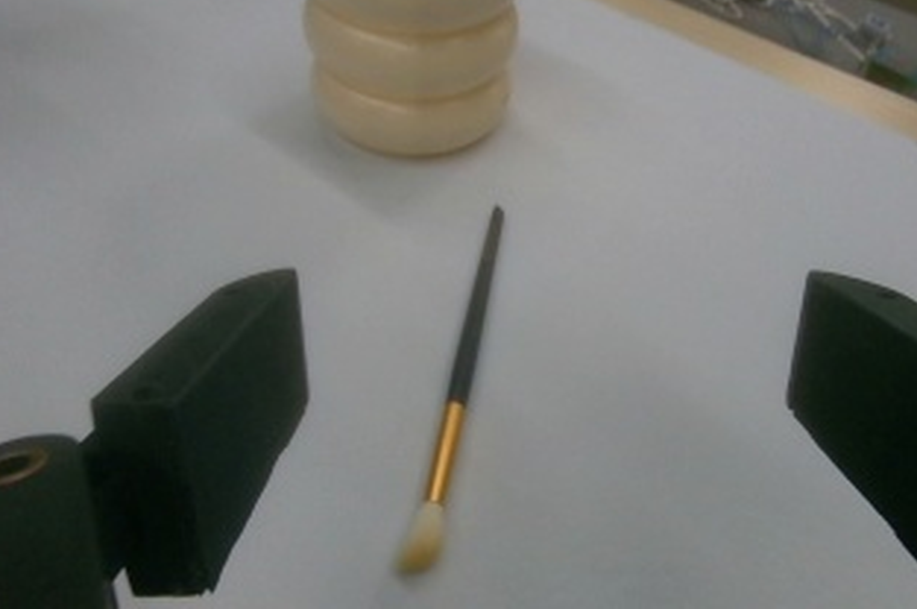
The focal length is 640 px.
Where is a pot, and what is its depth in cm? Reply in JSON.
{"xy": [417, 30], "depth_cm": 26.8}
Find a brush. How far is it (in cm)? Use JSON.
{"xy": [464, 379], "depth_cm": 23.0}
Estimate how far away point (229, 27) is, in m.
0.389
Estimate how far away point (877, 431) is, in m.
0.079
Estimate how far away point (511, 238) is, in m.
0.288
